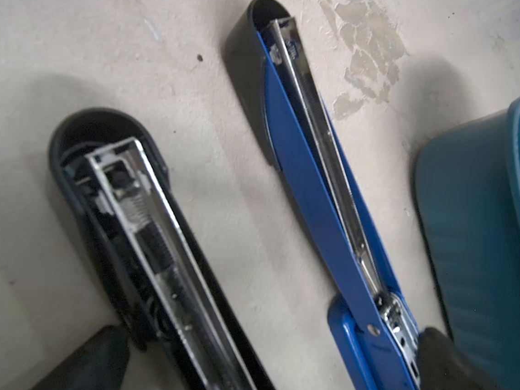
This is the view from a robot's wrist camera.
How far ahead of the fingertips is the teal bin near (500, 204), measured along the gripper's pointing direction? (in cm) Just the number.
8
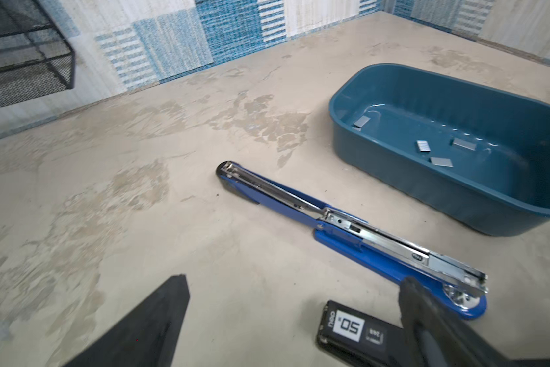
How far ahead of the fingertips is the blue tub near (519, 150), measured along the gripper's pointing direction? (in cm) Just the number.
19
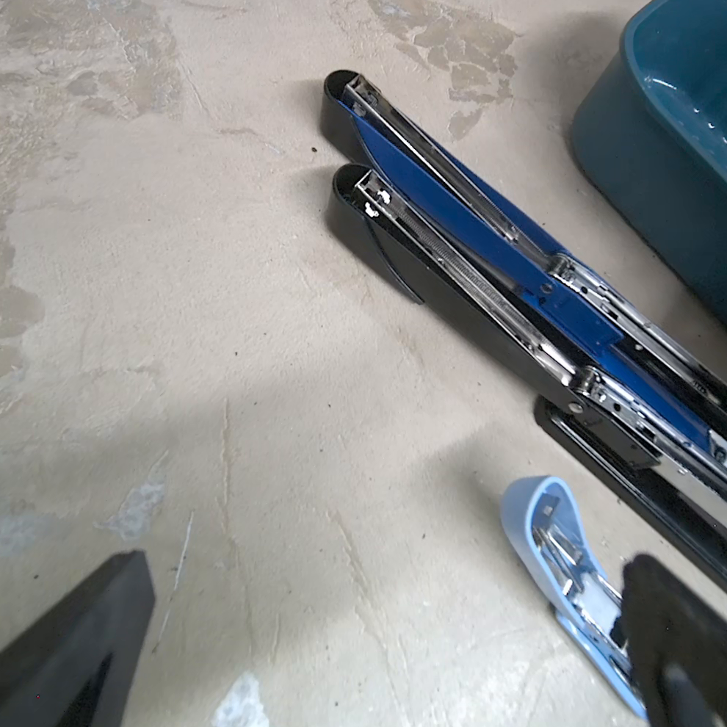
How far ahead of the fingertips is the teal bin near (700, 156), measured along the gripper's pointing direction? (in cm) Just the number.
19
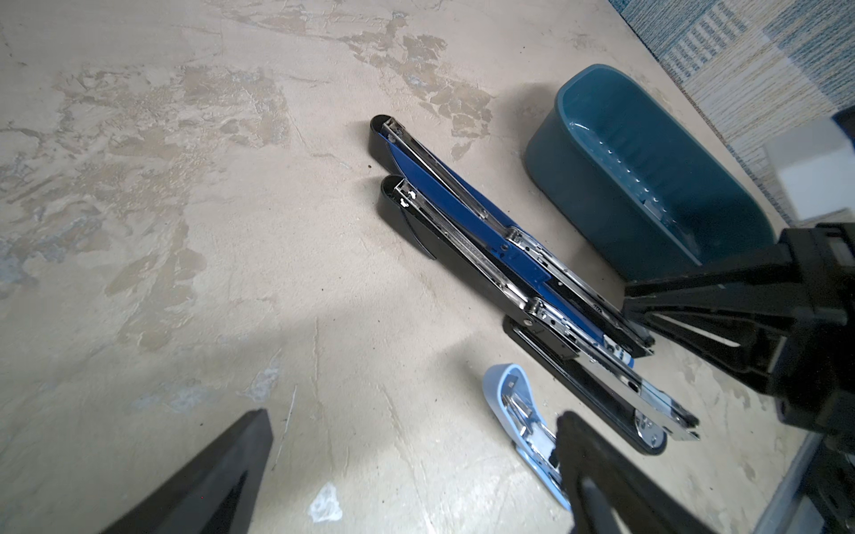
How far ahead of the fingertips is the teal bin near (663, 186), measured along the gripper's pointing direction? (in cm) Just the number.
29
